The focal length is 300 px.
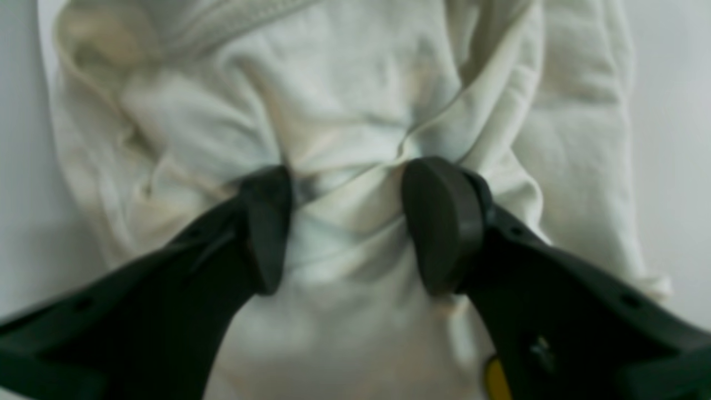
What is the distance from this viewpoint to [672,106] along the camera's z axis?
101mm

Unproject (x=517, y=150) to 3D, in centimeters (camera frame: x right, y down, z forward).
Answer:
(5.6, -1.9, 10.8)

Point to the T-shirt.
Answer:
(344, 111)

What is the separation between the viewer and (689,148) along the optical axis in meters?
0.101

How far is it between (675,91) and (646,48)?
0.057 ft

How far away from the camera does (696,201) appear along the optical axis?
0.335 ft

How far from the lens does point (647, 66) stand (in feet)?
0.336

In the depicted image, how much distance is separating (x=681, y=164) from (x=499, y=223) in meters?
0.079

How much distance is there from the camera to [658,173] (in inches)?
4.16

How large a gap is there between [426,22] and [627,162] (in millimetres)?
85

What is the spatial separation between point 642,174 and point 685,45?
0.044 m

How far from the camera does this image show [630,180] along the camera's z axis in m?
0.103

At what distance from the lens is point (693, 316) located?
0.346 feet

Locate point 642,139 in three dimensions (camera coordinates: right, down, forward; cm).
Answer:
(10.0, -2.3, 10.6)

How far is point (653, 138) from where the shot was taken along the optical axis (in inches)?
4.13
